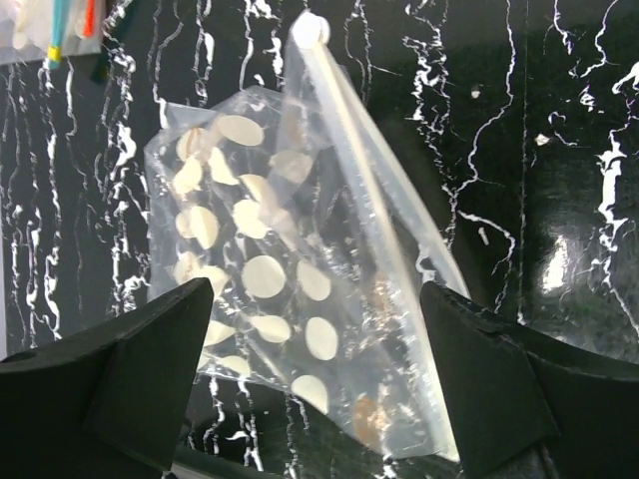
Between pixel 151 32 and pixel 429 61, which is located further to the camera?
pixel 151 32

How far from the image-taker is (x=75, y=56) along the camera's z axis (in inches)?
16.22

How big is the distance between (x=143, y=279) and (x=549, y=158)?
354 mm

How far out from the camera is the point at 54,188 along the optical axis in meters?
0.437

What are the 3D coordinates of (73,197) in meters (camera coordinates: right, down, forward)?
(-0.271, -0.050, 0.422)

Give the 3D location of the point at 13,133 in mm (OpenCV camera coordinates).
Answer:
(-374, -134, 469)

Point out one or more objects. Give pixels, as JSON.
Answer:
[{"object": "bag", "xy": [270, 279]}]

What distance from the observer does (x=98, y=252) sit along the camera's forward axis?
1.335 ft

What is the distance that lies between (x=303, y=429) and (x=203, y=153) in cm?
22.3

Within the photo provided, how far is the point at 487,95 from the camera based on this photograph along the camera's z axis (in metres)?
0.239

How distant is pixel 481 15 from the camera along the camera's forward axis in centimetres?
23.8

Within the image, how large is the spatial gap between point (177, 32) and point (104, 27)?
4.08 inches

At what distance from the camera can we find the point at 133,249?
0.383 metres

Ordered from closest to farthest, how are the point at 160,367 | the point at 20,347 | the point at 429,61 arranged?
the point at 160,367, the point at 429,61, the point at 20,347

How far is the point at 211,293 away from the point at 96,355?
75mm

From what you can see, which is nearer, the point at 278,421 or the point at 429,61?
the point at 429,61

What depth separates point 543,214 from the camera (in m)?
0.228

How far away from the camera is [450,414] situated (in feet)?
0.394
